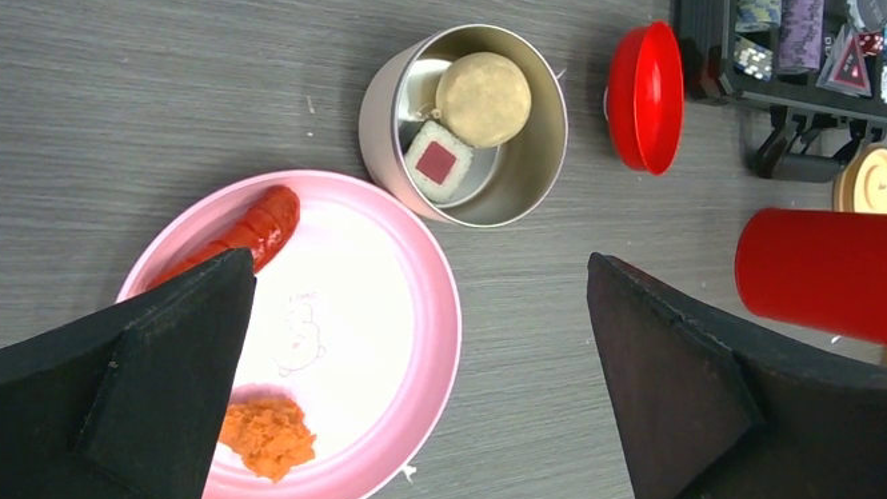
Query: Looking at the picture, what's the actual width of the orange nugget? Tell me briefly.
Result: Maybe 4.6 centimeters.
Query: What's the range from the camera to the red sausage? Tell me briefly.
Result: Its depth is about 30.6 centimeters.
Query: Pick the farther one: the pink plate or the orange nugget. Tell me briefly.
Result: I think the pink plate.
